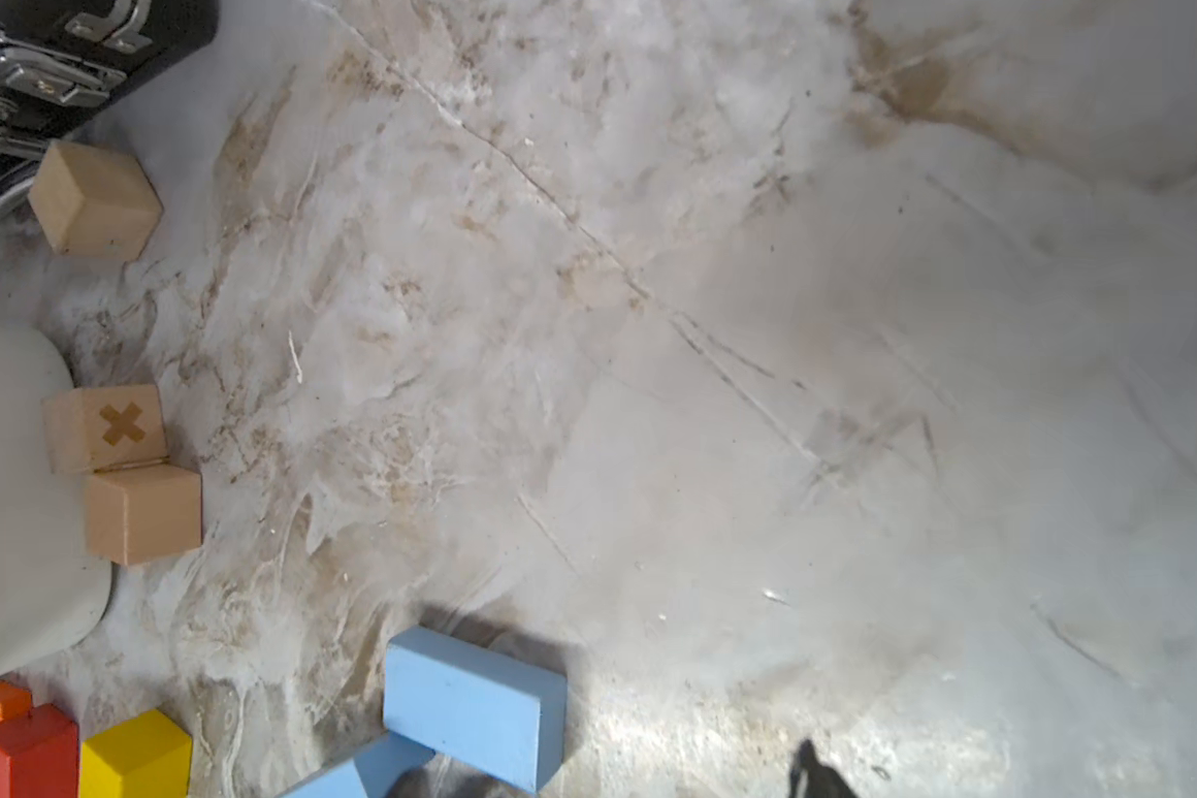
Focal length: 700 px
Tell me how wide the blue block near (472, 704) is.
It's about 3.2 cm across.
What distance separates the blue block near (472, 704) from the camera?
That's 20.9 cm.
